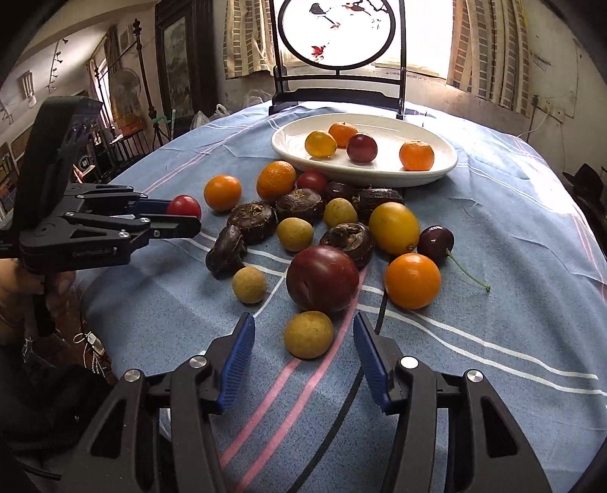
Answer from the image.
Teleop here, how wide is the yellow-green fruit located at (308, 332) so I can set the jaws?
about 2.5 centimeters

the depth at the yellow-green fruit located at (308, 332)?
about 11.1 centimeters

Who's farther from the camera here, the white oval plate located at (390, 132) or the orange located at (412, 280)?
the white oval plate

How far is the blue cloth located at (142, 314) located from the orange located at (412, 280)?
about 17.5 centimeters

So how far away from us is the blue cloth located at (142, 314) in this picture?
about 13.0 centimeters

